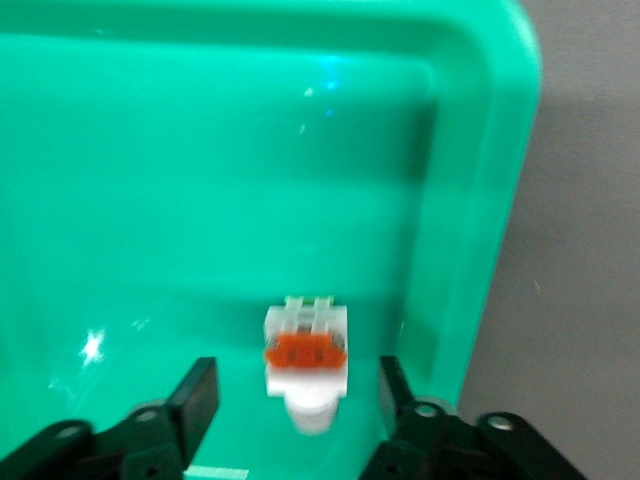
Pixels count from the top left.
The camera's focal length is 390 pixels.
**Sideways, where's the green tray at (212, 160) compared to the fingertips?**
left 0.036 m

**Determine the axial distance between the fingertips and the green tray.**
roughly 0.006 m

